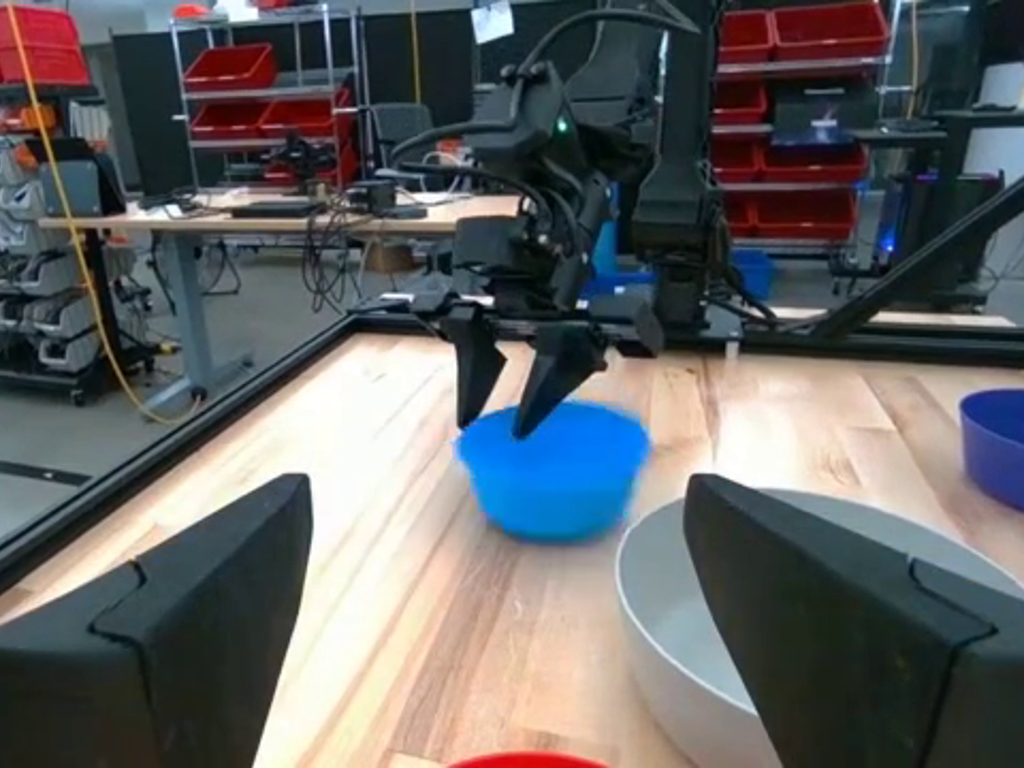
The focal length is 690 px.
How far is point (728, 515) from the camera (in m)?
0.093
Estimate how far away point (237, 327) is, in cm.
365.8
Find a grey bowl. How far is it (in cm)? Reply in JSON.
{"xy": [688, 681], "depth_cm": 23.9}
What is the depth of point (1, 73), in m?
2.484
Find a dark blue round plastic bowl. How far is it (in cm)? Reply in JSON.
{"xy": [579, 438], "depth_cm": 46.5}
